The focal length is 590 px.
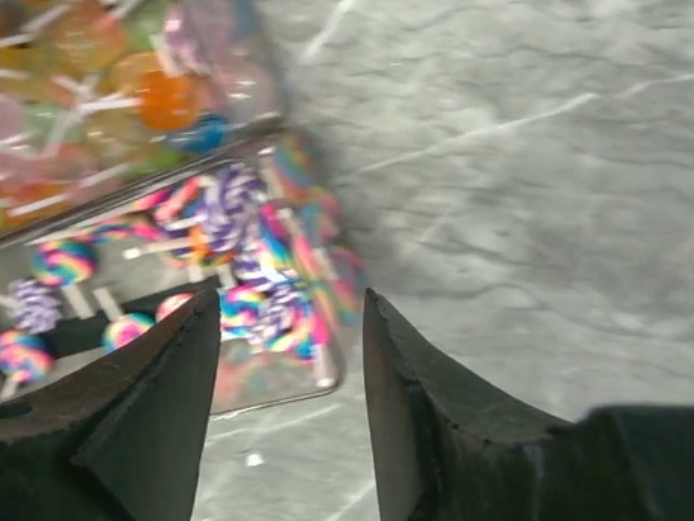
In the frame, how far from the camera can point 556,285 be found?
21.9 cm

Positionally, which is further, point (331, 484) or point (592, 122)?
point (331, 484)

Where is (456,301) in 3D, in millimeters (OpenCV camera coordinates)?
(41, 15, 229)

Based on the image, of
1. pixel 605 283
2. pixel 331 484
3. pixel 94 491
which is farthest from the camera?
pixel 331 484

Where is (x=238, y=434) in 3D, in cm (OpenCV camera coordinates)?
(-5.0, 8.0, 27.3)

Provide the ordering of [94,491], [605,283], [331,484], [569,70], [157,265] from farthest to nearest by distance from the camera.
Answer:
[331,484] → [157,265] → [605,283] → [569,70] → [94,491]

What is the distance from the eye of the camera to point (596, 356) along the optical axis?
0.225m

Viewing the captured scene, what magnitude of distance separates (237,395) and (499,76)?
16.9 cm

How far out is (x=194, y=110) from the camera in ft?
0.663

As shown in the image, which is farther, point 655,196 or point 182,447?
point 655,196

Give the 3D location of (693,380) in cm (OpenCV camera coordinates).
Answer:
(12.4, 4.3, 22.1)

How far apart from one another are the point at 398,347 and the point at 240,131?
127 millimetres

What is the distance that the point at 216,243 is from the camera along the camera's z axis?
19.9cm

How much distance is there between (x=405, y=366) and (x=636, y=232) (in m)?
0.144

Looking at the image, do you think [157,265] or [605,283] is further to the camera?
[157,265]

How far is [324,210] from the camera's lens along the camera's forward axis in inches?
8.42

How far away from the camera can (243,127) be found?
0.209m

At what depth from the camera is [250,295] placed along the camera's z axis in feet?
0.781

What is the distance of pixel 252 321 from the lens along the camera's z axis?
9.55 inches

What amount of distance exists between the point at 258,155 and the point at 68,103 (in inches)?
3.34

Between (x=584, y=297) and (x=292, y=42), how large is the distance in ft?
0.455

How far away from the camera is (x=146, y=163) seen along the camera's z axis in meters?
0.219

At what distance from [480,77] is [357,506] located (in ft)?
0.631
